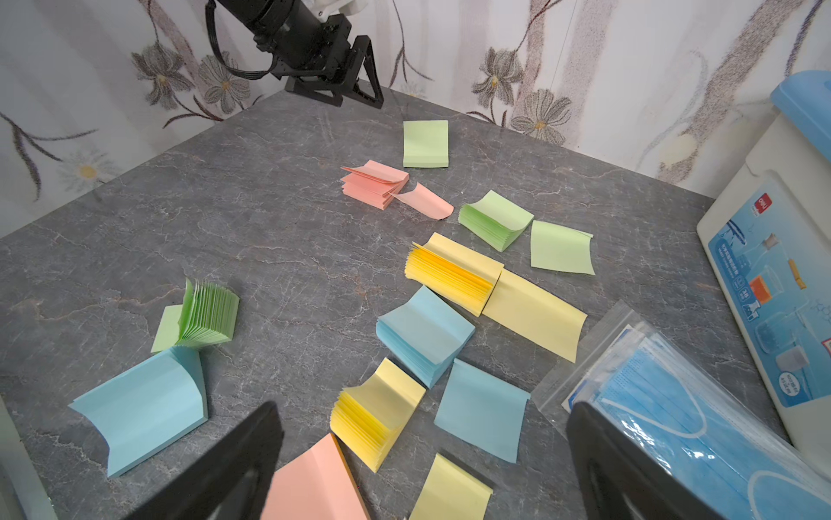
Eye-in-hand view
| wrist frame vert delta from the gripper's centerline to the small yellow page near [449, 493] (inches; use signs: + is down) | +7.6 |
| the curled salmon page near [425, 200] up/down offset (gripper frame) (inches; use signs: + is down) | +2.0 |
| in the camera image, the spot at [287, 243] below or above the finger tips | above |
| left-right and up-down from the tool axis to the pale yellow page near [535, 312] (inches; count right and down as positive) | +5.1, +4.9 |
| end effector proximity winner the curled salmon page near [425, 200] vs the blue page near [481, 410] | blue page |
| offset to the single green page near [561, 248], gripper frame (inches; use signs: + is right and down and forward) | +7.3, +3.4, +11.9 |
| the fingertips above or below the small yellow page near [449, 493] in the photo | above |
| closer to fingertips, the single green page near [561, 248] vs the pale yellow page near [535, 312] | pale yellow page |
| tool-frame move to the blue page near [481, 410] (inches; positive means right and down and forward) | +2.2, +6.6, +5.1 |
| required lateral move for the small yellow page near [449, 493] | right |
